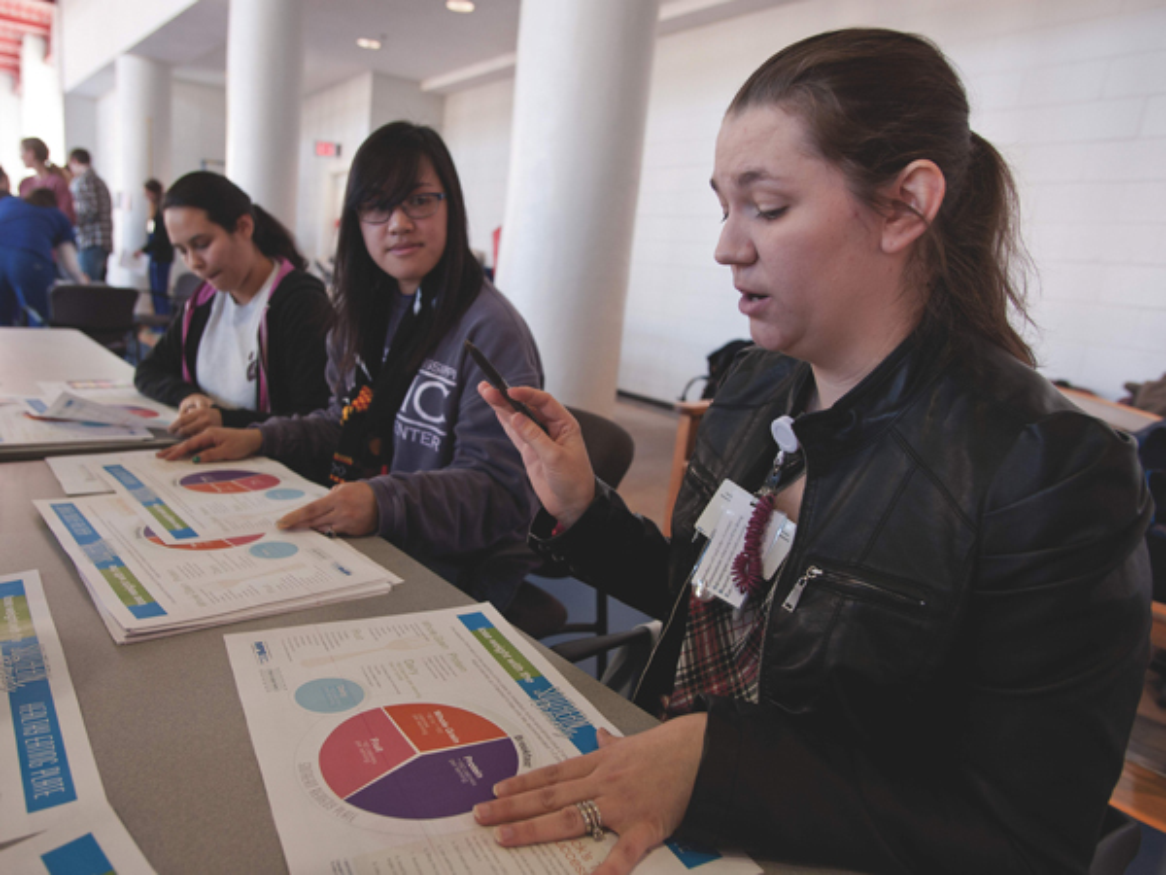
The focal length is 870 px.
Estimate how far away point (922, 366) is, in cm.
69.7
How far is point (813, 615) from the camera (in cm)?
67.4
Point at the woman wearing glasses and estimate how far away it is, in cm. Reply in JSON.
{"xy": [407, 376], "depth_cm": 126.8}
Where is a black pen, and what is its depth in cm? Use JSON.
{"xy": [502, 385], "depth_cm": 79.0}
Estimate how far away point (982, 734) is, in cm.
59.3
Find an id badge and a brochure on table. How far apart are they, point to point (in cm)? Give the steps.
Id badge: pixel (731, 543), depth ≈ 78.4 cm
Brochure on table: pixel (201, 570), depth ≈ 80.9 cm
Gap in the image plane ≈ 49.0 cm
Depth gap = 80.9 − 78.4 = 2.5 cm
Total distance = √(gap in the image plane² + depth gap²) = √(49.0² + 2.5²) = 49.1 cm
